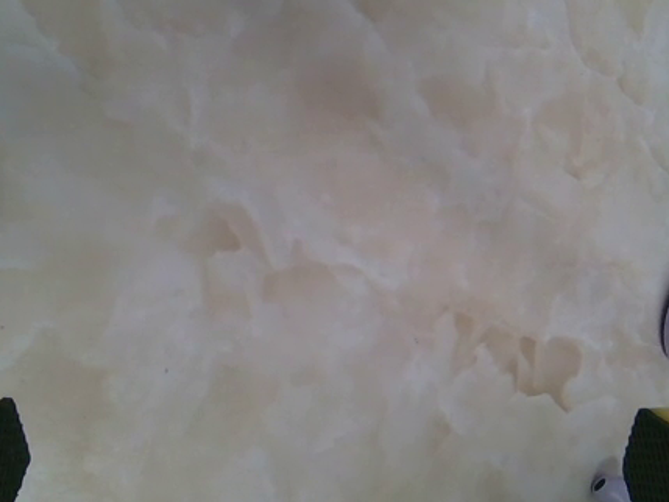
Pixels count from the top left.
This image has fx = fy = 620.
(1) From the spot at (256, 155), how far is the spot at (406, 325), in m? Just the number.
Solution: 0.077
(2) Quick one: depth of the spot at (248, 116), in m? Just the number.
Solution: 0.163
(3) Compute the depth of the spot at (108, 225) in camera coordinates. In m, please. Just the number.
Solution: 0.148
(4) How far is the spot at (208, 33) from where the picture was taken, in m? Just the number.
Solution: 0.154
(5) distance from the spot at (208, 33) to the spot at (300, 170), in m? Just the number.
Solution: 0.045
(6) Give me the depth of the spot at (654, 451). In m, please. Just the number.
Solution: 0.086
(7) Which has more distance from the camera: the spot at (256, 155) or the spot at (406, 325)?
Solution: spot at (406, 325)
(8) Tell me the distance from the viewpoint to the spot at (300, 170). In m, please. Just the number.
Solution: 0.174
